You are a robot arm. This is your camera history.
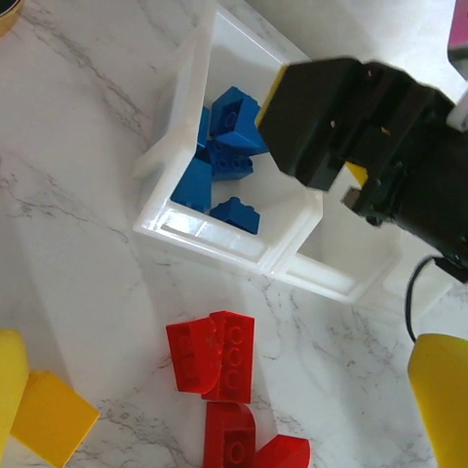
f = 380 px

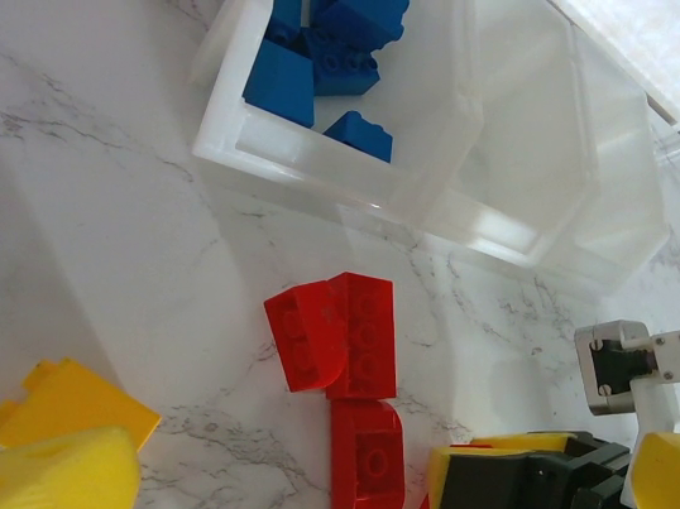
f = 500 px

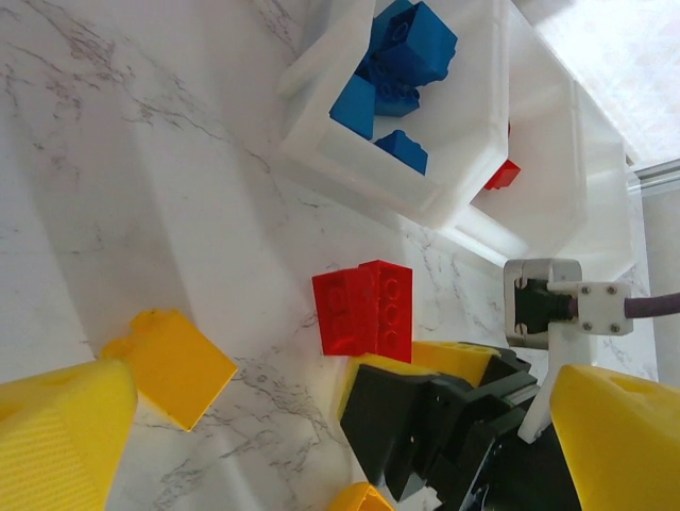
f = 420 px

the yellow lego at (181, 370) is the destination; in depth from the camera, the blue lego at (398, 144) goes closer
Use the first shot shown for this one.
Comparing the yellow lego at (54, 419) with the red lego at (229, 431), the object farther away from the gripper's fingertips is the red lego.
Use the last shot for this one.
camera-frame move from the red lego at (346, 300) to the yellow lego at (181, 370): 0.067 m to the left, 0.020 m down and 0.067 m back
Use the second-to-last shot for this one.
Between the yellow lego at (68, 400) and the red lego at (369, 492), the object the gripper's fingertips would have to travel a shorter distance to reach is the yellow lego.
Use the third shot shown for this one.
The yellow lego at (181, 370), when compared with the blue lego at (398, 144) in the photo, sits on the left.
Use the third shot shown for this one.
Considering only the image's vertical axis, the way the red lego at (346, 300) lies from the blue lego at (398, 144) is down.
